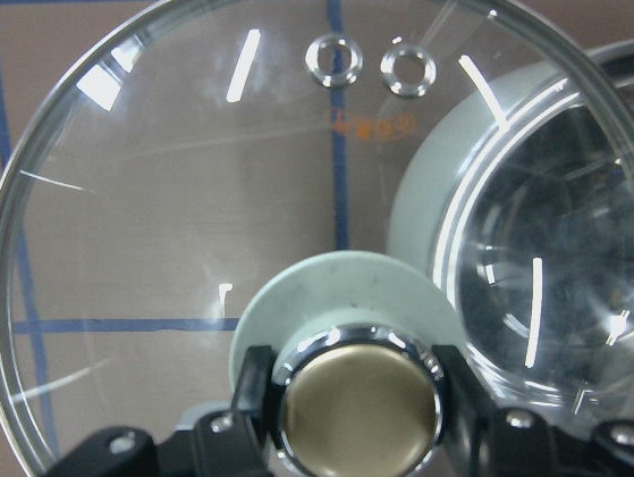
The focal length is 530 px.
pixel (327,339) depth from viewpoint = 13.0 centimetres
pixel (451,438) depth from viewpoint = 13.3 centimetres
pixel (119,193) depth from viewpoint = 35.7 centimetres
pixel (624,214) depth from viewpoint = 21.4 centimetres
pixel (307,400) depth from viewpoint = 12.7 centimetres
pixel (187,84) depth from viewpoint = 33.5 centimetres
